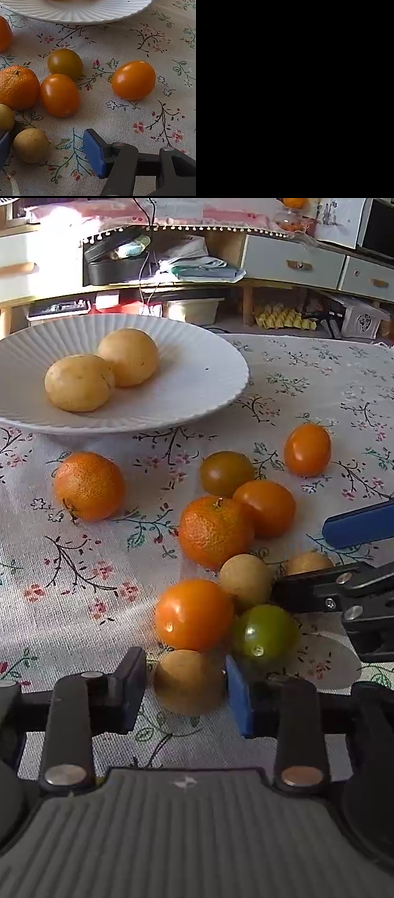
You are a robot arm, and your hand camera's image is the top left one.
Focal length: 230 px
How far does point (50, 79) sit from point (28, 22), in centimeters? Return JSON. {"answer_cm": 9.9}
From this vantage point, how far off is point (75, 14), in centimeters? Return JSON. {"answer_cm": 21.9}
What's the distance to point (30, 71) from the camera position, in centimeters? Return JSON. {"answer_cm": 17.2}
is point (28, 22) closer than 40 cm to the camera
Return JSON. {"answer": true}
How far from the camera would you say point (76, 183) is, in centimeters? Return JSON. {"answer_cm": 14.9}
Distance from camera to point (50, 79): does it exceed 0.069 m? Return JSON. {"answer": true}
